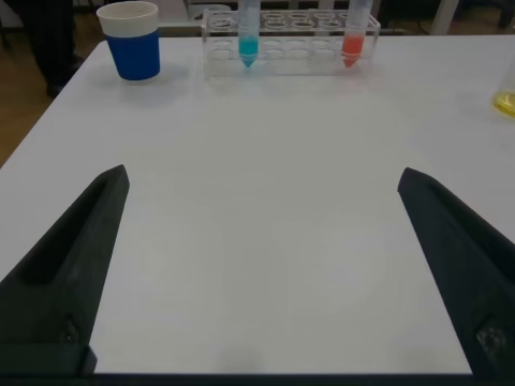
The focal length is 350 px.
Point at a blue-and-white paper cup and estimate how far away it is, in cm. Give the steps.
Position in the image: (133, 54)
Endpoints: (107, 42), (158, 41)
Size in the image = sqrt((158 - 107)**2 + (42 - 41)**2) = 51 px
True size ~ 6.4 cm
Distance = focal length * true size / size in the image = 350 * 6.4 / 51 = 43.9 cm
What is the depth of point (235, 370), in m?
0.210
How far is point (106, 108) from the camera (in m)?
0.436
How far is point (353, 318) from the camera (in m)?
0.233
